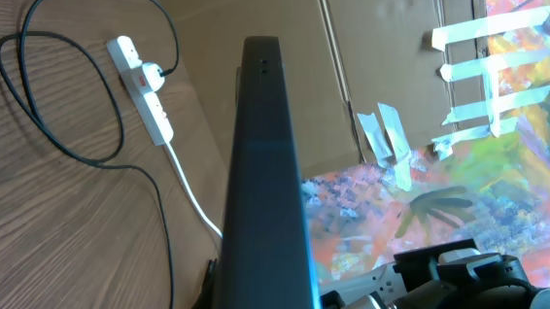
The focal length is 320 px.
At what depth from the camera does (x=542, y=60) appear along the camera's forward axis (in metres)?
0.962

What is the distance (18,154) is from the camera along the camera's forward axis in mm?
308

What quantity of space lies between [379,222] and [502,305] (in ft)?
3.307

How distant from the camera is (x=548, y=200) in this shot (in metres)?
1.138

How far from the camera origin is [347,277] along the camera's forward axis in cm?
126.8

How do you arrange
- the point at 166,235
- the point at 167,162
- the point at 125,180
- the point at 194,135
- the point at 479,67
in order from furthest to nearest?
the point at 479,67, the point at 194,135, the point at 167,162, the point at 166,235, the point at 125,180

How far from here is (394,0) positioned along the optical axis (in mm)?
888

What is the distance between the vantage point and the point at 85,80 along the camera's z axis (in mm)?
446

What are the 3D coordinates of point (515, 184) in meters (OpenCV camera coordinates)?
(0.830, 0.102, 1.114)

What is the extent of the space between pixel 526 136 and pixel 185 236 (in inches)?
43.63

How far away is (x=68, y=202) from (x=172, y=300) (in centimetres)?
36.7

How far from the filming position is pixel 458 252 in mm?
445

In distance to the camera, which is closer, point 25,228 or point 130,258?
point 25,228

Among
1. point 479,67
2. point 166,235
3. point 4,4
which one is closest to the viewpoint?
point 4,4

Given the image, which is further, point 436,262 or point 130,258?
point 436,262

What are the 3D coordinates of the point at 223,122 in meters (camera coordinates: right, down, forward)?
(-0.165, -0.102, 1.012)

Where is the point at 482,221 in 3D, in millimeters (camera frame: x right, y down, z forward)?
(752, 241, 1169)

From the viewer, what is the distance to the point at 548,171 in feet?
3.602

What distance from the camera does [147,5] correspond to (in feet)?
2.534

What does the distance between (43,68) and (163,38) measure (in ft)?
1.615

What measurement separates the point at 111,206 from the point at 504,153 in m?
1.184

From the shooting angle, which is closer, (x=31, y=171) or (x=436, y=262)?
(x=31, y=171)

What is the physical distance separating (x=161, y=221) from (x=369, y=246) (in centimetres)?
89.3
